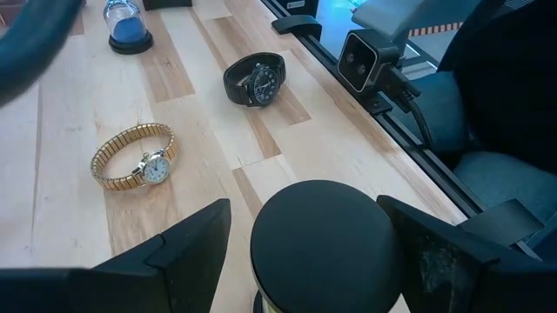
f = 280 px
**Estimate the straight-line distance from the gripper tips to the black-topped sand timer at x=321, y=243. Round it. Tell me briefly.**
roughly 3 centimeters

